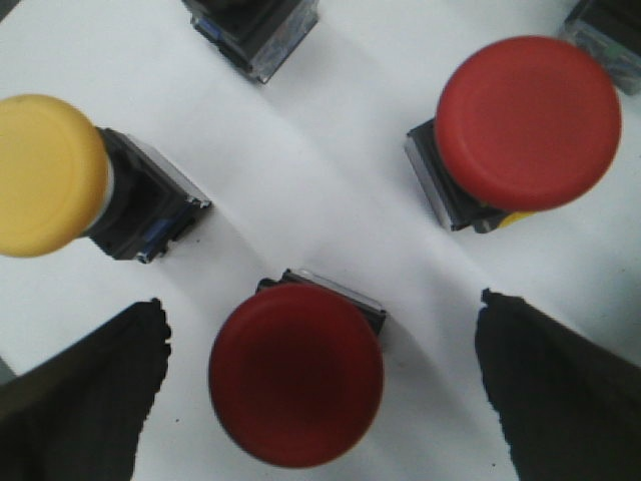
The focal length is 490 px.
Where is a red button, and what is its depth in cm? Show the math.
Pixel: (528, 114)
Edge pixels: (436, 123), (620, 123)
Size in pixels = 620 - 436 = 184 px
True size ≈ 3.8 cm
Depth = focal length × true size / size in pixels = 490 × 3.8 / 184 = 10.1 cm
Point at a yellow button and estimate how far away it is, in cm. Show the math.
Pixel: (54, 164)
Edge pixels: (54, 98), (54, 250)
Size in pixels = 250 - 98 = 152 px
True size ≈ 3.5 cm
Depth = focal length × true size / size in pixels = 490 × 3.5 / 152 = 11.3 cm
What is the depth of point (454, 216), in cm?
15.0
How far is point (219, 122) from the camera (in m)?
0.188
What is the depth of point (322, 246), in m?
0.182
